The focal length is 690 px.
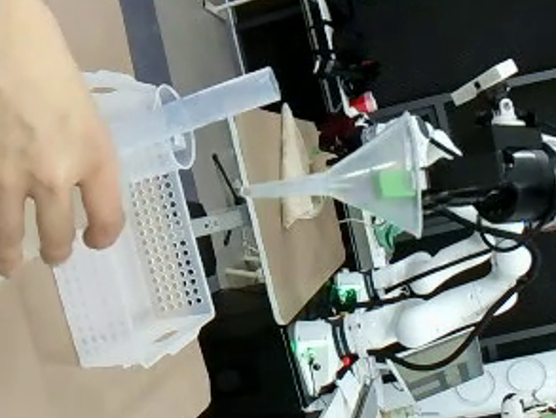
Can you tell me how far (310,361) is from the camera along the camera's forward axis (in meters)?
1.888

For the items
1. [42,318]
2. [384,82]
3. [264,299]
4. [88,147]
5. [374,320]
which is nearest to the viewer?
[88,147]

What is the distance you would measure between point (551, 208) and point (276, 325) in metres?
1.368

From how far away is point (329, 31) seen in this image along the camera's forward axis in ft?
13.566

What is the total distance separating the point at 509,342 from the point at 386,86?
1973mm

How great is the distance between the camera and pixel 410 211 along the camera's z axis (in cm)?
56.3

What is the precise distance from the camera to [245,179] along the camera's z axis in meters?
1.799

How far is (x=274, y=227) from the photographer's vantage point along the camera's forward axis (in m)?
1.938

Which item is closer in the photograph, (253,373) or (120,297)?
(120,297)

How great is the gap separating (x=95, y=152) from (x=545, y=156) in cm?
41.9

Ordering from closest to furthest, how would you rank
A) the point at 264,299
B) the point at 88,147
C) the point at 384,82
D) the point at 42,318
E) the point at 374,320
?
the point at 88,147, the point at 42,318, the point at 374,320, the point at 264,299, the point at 384,82

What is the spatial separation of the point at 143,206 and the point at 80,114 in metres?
0.486

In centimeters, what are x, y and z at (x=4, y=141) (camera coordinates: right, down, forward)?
(-13.9, -3.5, 33.0)

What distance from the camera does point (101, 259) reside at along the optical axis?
66.1 cm

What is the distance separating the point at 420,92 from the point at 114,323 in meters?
4.248

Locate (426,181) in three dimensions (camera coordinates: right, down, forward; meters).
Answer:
(0.122, -0.023, 0.561)

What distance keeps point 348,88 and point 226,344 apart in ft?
8.378

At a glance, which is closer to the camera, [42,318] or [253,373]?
[42,318]

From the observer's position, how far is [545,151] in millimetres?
603

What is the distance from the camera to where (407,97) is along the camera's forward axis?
4.660m

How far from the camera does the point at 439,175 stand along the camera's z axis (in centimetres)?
56.0

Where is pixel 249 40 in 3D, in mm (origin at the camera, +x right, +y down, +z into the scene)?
(-218, -1217, 4894)
